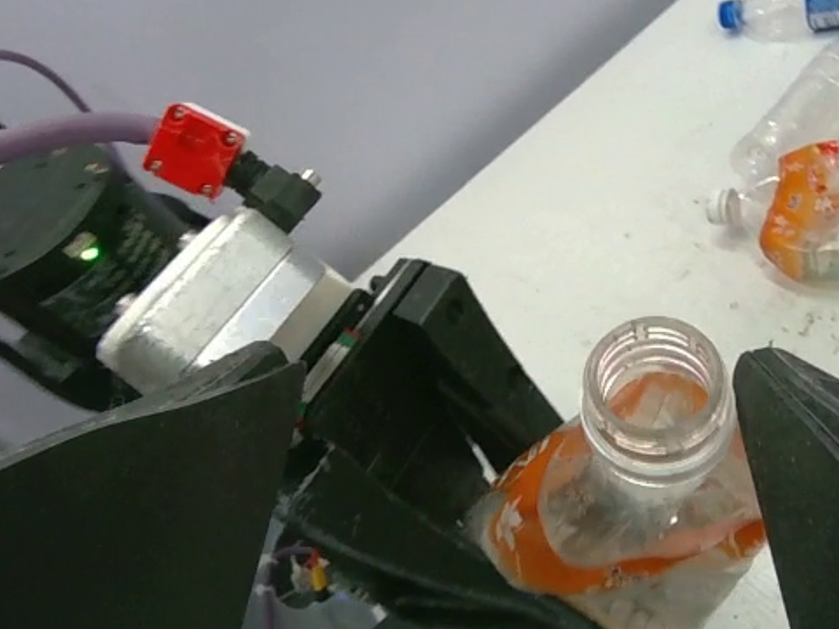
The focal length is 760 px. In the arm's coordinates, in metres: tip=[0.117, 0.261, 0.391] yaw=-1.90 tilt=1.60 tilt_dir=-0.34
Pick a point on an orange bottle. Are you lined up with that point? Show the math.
Orange bottle: pixel (614, 521)
Where the gripper would land if lowered vertically: (585, 450)
Offset right in the picture ≈ 0.001 m
Offset up in the picture ≈ -0.012 m
Picture right, in the arm's axes = (cos(yaw), sin(yaw)) = (cos(-1.90), sin(-1.90)) = (-0.323, -0.946)
Picture up, in the arm's axes = (-sin(yaw), cos(yaw)) = (0.946, -0.323)
Move = offset right × picture right + offset up × picture up = 0.001 × (-0.323, -0.946) + (-0.012) × (0.946, -0.323) = (-0.012, 0.003) m
New position = tip + move = (0.117, 0.261) + (-0.012, 0.003) = (0.105, 0.264) m
Distance to move = √((-0.012)² + 0.003²) = 0.012 m
Lined up (within 0.02 m)? 0.012 < 0.02, so yes
